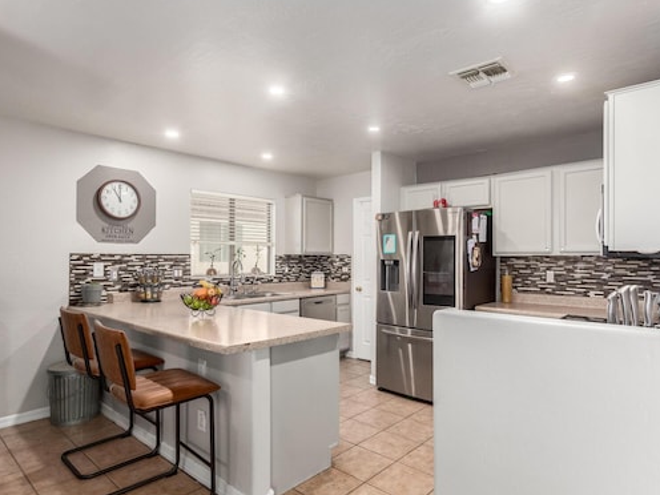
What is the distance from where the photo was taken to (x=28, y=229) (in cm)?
346

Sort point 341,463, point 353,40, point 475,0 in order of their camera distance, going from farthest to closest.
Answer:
point 341,463, point 353,40, point 475,0

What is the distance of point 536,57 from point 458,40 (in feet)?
1.76

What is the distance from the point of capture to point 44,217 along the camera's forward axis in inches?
140

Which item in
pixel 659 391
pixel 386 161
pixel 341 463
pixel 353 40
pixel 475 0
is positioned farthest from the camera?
pixel 386 161

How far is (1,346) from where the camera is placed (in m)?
3.32

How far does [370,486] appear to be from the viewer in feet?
8.12

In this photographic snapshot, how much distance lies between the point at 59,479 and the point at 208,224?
9.45 feet

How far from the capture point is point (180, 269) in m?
4.46

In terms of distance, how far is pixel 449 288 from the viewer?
384cm

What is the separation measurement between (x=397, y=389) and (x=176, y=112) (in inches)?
126

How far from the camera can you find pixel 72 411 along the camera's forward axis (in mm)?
3385

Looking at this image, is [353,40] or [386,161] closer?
[353,40]

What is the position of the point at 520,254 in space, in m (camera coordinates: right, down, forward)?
(1.80, 0.07, 3.98)

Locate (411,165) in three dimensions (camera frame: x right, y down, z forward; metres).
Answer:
(0.96, -0.96, 4.95)

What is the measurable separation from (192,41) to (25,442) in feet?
9.96

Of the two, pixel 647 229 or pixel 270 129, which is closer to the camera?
pixel 647 229

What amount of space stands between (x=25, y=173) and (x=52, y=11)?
206 cm

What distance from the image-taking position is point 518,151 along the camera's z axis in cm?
430

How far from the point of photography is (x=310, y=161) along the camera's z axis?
16.3 ft

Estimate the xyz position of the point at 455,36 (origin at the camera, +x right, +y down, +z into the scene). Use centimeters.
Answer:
(63, -107, 213)

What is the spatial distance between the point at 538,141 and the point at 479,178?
2.22 feet
